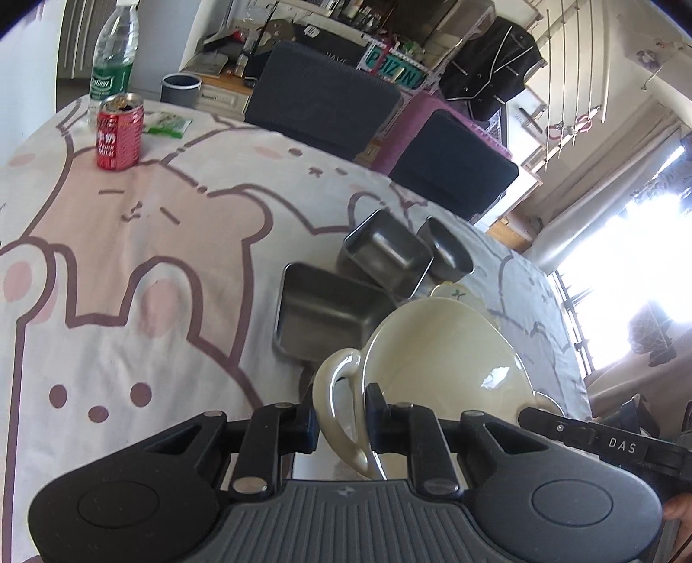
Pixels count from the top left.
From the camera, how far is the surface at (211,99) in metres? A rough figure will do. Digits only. 1.5
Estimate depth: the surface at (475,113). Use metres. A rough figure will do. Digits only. 1.6
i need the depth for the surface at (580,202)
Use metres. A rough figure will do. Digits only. 2.2
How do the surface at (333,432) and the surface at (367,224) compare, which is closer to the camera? surface at (333,432)
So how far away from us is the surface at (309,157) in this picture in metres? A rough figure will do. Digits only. 0.5
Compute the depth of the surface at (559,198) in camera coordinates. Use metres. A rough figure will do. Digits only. 2.5
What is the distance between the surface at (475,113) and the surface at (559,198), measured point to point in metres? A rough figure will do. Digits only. 1.6
